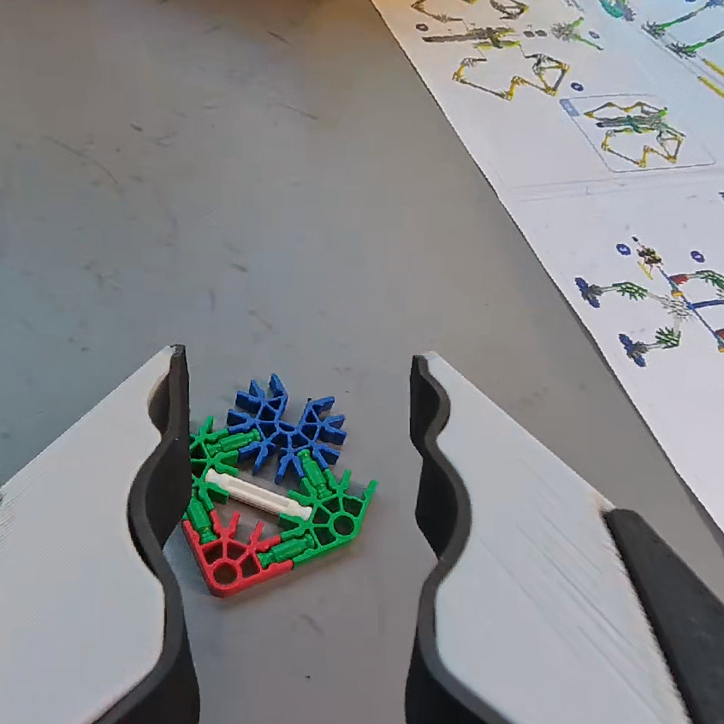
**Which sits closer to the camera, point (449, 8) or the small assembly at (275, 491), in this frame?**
The small assembly at (275, 491)

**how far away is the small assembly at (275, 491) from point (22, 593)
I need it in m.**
0.132 meters

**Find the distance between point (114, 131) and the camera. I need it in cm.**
28.4 centimeters

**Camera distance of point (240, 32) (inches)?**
13.8 inches

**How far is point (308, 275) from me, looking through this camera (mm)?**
265 millimeters

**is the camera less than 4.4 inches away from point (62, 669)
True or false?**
True

